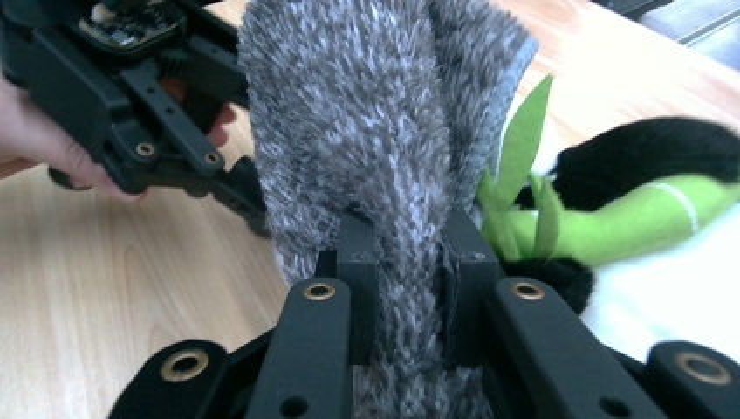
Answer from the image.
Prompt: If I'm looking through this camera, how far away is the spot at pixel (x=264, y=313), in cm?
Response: Approximately 20.4 cm.

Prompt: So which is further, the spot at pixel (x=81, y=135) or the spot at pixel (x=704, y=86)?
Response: The spot at pixel (x=704, y=86), it's more distant.

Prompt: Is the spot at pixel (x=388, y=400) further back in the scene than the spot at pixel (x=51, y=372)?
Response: no

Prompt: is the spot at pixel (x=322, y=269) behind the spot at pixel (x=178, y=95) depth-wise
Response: no

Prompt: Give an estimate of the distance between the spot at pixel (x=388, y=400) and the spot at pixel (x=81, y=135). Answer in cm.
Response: It's about 12.9 cm.

